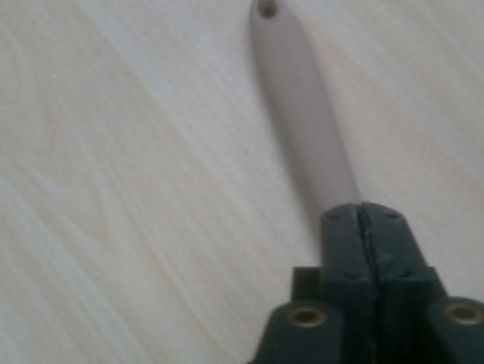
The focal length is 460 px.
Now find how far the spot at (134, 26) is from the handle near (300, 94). Approximately 9.0 cm
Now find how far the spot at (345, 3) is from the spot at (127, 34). Approximately 10.5 cm
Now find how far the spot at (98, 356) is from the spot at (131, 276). Approximately 3.0 cm
